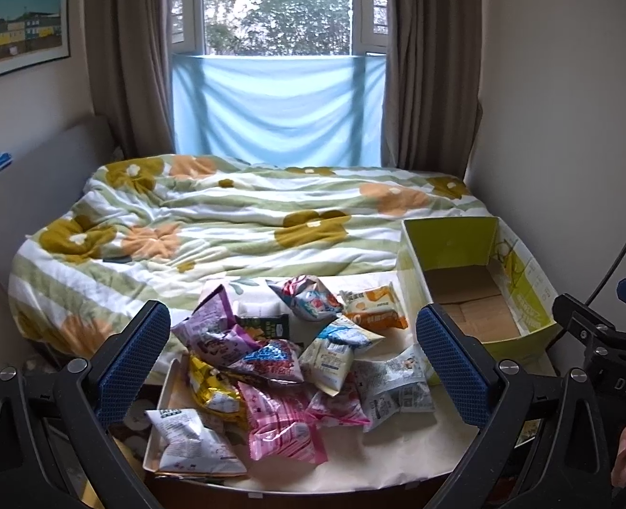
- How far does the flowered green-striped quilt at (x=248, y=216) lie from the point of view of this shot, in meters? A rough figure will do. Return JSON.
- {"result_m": 1.12}
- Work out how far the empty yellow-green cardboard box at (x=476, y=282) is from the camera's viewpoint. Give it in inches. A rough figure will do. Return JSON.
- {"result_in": 23}
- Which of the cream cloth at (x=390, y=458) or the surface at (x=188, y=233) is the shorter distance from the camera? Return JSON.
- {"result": "cream cloth at (x=390, y=458)"}
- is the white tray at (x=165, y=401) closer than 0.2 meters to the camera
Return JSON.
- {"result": false}
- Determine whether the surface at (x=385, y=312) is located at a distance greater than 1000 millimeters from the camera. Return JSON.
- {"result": false}
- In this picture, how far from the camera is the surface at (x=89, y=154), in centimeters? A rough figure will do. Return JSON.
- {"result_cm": 114}
